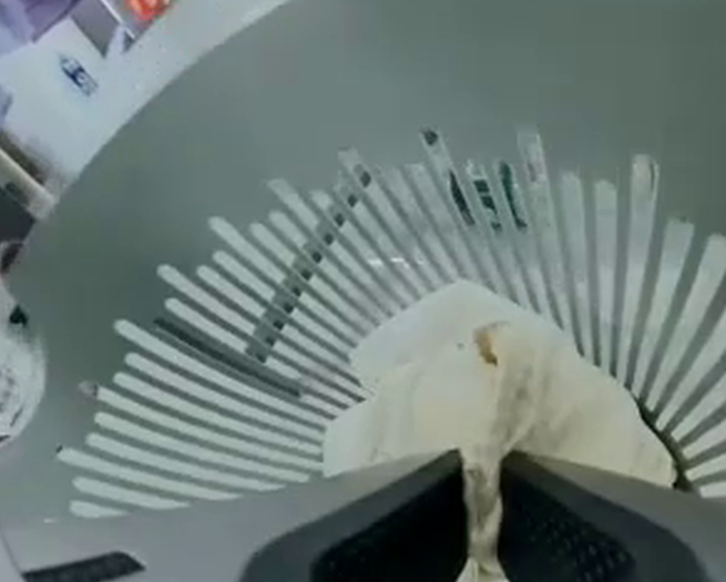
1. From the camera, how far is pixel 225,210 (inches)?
Maybe 7.6 in.
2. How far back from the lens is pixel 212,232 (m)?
0.201 m from the camera.
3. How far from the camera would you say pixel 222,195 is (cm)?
Close to 18.4 cm.
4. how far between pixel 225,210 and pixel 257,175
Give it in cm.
Close to 2.8 cm.
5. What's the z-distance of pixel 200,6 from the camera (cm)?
The camera is 54.5 cm from pixel 200,6.
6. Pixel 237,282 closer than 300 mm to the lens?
Yes.
